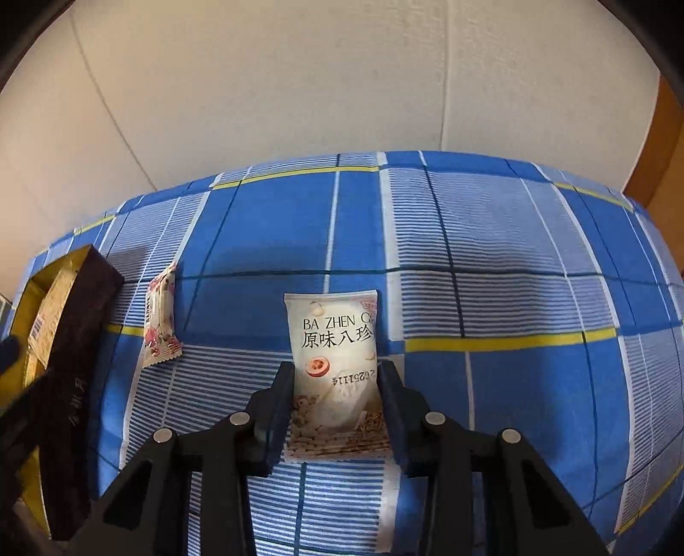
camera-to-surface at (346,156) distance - 23.0 cm
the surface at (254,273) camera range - 17.1 cm
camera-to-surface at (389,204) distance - 18.6 cm
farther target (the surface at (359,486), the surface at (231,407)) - the surface at (231,407)
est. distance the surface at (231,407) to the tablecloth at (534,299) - 19.0 cm
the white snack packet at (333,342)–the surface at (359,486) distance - 7.4 cm
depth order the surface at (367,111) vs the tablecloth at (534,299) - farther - the surface at (367,111)
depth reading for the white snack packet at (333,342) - 13.5 cm
